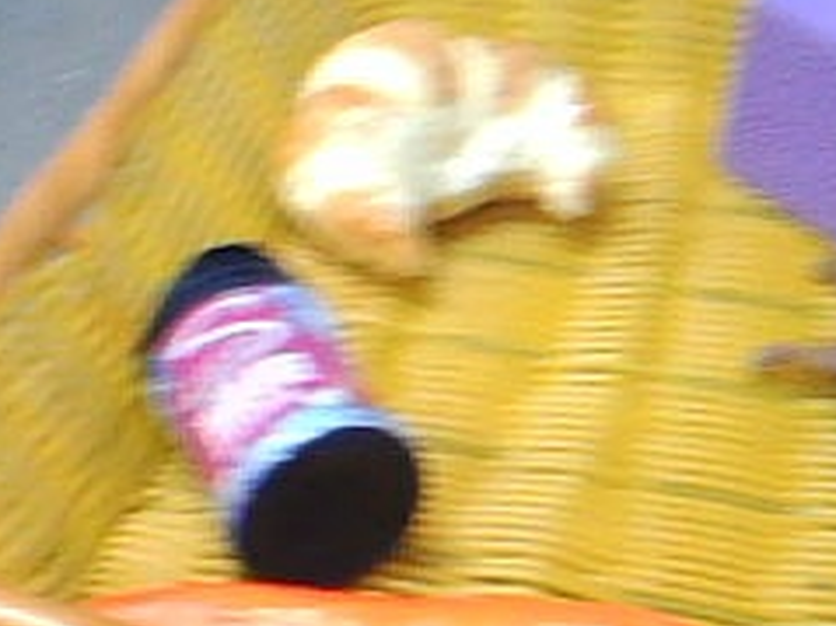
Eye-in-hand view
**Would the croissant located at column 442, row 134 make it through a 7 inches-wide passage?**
yep

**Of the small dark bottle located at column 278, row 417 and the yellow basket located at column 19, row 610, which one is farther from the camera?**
the small dark bottle

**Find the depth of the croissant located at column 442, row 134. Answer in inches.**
19.7 inches

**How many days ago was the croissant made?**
I can't tell how old the croissant is from a photo.

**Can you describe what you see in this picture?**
I see a blurry view of a yellow woven basket holding a croissant and a dark-ended container with a pink and light-blue label.

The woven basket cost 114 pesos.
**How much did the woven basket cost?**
The woven basket cost 114 pesos.

